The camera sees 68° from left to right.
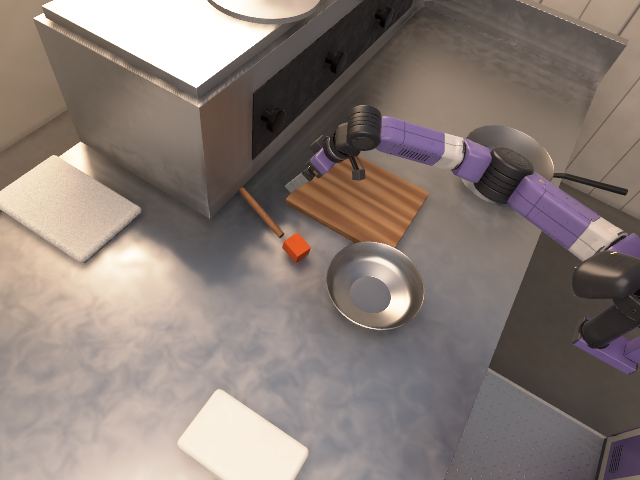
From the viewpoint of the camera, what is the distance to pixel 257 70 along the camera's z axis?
115.9 centimetres

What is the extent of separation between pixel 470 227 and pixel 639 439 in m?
0.96

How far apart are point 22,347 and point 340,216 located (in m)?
0.86

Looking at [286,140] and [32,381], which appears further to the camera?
[286,140]

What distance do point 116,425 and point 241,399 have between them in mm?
267

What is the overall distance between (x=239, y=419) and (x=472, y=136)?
3.882ft

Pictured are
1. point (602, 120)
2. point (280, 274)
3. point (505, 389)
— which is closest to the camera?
point (280, 274)

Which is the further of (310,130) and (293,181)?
(310,130)

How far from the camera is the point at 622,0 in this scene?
2.15 m

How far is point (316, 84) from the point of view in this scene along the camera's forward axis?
152.4 centimetres

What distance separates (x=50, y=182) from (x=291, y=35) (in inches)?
30.73

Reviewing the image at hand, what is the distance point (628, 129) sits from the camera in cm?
251.8

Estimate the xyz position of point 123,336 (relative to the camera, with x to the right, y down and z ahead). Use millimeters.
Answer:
(-468, 230, 1120)

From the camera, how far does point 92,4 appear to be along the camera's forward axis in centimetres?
113.5

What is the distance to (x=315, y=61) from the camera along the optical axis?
1425mm

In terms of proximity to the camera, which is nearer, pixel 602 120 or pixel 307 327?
pixel 307 327

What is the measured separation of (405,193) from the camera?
1473 millimetres

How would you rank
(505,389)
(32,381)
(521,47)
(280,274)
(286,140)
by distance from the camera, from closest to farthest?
(32,381), (280,274), (286,140), (505,389), (521,47)

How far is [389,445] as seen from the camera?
3.471 ft

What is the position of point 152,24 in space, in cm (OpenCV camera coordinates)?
(-40.0, -51.4, 112.1)

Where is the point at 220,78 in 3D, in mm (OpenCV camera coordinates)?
(-227, -369, 1072)

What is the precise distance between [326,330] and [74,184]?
2.677 ft

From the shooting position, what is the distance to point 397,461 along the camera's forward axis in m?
1.04
